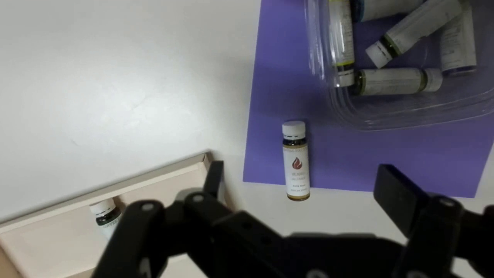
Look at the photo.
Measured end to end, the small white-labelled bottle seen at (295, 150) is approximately eight centimetres.
